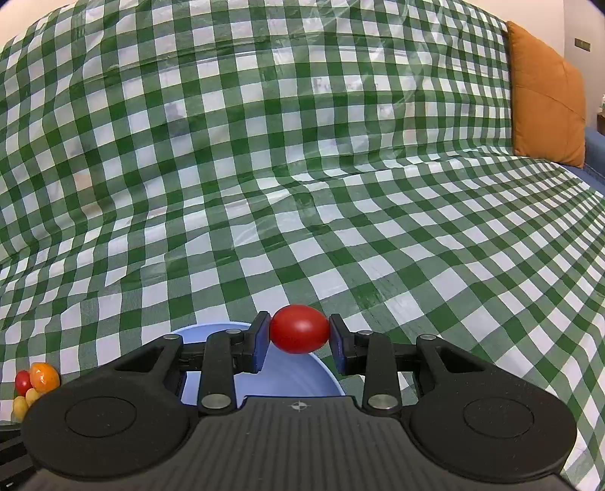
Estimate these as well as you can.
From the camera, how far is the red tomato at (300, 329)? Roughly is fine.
13 centimeters or so.

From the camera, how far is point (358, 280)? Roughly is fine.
29 centimeters or so.

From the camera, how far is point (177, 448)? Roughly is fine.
4 centimeters or so.

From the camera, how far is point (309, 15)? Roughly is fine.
35 centimeters or so.

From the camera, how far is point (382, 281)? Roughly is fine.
29 centimeters or so.

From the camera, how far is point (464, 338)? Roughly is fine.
23 centimeters or so.

